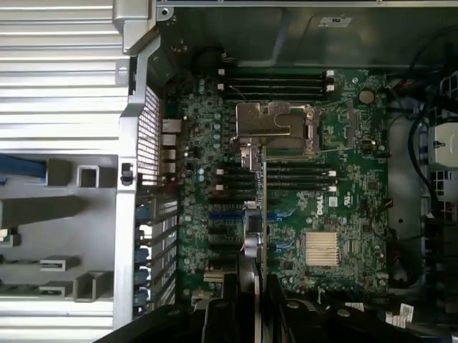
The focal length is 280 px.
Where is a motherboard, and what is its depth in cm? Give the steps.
Position in the image: (328, 200)
Edge pixels: (177, 187), (386, 178)
Span in the image = sqrt((386 - 177)^2 + (187 - 178)^2) = 209 px
Physical span: about 28.6 cm
Depth = focal length * physical span / span in the image = 280 * 28.6 / 209 = 38.3 cm
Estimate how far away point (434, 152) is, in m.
0.305
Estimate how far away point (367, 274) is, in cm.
37.5
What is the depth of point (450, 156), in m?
0.300
